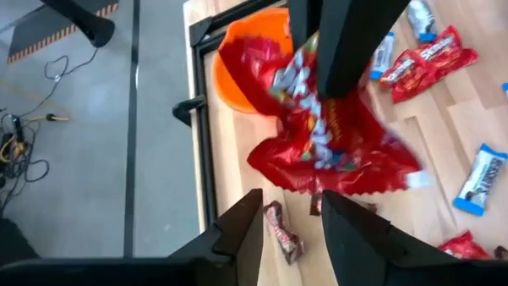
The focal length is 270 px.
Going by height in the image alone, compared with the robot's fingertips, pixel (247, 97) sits higher.
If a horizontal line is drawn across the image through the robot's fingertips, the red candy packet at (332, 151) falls above it.
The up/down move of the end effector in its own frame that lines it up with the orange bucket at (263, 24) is 10.0 cm up.
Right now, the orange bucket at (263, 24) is 39.1 cm from the gripper tips.
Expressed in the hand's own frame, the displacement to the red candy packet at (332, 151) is 1.3 cm right, 2.2 cm up and 0.4 cm back.
